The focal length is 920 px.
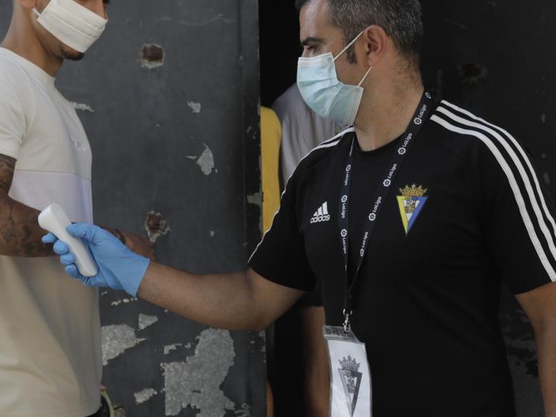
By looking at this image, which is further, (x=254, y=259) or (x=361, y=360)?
(x=254, y=259)

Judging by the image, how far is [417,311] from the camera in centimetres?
184

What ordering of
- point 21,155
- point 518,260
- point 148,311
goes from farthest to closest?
1. point 148,311
2. point 21,155
3. point 518,260

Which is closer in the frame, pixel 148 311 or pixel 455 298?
pixel 455 298

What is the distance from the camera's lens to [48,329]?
212cm

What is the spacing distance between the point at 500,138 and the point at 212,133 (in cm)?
169

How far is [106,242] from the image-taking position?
2.16 meters

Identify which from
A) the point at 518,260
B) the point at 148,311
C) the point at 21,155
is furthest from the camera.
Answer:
the point at 148,311

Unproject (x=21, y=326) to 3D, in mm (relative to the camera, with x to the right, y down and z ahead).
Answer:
(-559, 259, 2090)

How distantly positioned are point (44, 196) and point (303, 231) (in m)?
0.60

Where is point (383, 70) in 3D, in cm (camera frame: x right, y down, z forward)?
(24, -31, 205)

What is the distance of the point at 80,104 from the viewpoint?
3439mm

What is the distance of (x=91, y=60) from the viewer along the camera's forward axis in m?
3.41

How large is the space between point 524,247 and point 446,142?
0.91 ft

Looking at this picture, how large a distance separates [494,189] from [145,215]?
1892 mm

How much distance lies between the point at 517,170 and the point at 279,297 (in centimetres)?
73

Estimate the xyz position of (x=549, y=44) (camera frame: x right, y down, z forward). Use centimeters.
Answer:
(104, -63, 343)

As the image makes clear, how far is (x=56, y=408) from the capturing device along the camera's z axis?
6.90 feet

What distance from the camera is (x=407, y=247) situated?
6.00 feet

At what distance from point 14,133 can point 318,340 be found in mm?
2048

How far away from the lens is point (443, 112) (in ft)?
6.43

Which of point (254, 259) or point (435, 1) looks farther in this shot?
point (435, 1)

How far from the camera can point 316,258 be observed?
2025 mm
